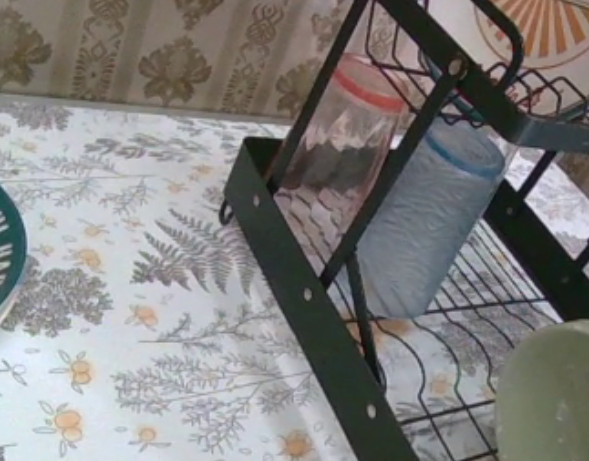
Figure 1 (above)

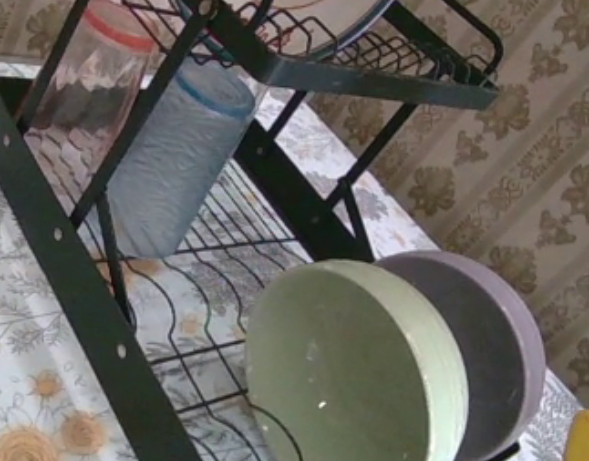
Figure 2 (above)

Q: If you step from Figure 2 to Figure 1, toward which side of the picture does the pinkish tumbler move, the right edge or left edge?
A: Right edge.
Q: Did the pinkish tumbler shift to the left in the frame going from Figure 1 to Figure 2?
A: Yes.
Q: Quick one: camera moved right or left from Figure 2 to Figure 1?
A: Left.
